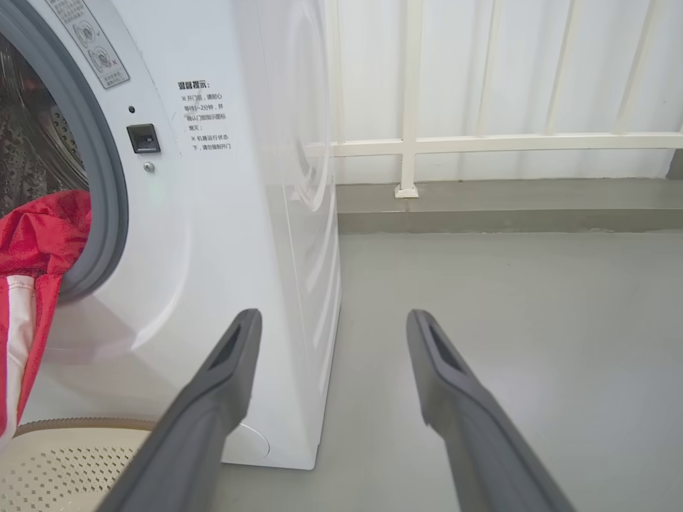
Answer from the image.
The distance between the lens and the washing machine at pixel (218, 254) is 312 millimetres.
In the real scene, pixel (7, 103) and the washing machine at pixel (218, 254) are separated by 619 millimetres, point to point.
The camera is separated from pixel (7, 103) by 608 millimetres.
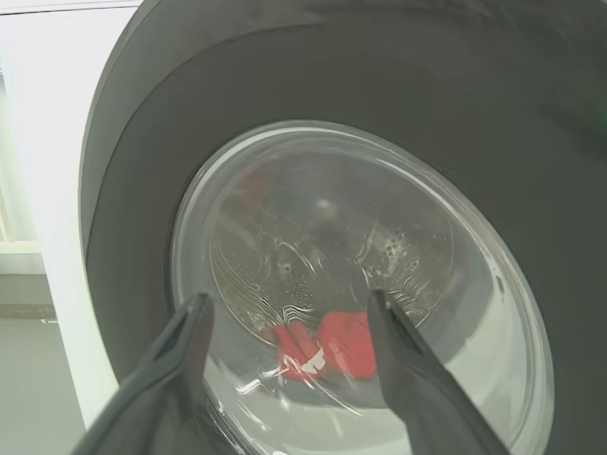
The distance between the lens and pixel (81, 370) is 412 millimetres.
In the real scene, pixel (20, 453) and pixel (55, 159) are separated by 742 millimetres, point to point.
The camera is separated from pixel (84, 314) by 393 millimetres.
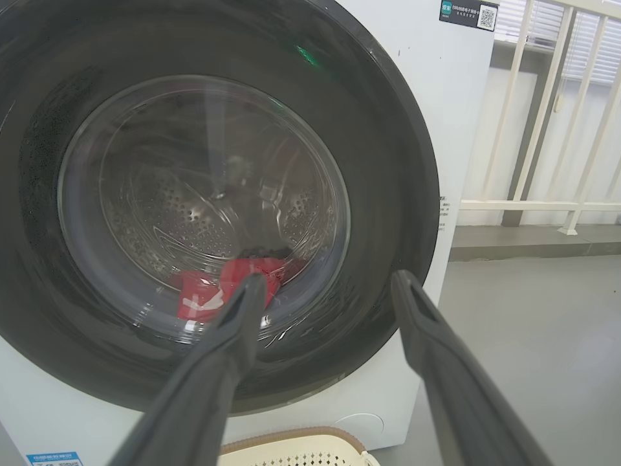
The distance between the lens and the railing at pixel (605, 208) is 1553 millimetres.
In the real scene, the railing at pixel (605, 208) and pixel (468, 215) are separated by 773 millimetres, point to point.
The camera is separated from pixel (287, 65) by 280 millimetres.
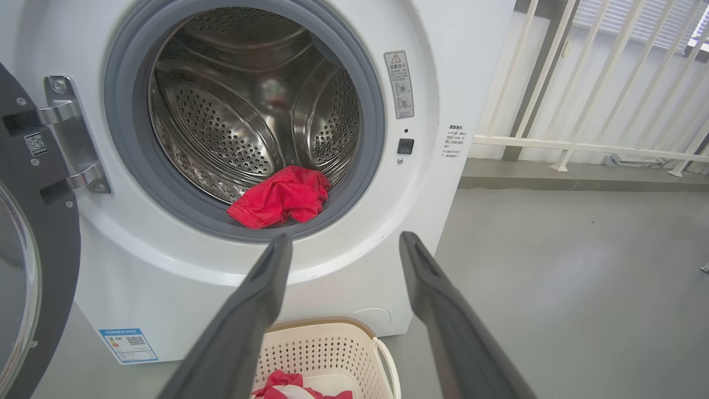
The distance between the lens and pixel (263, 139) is 685 millimetres.
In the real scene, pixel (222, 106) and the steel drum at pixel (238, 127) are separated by 57 millimetres, point to point.
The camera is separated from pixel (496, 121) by 1525 millimetres.
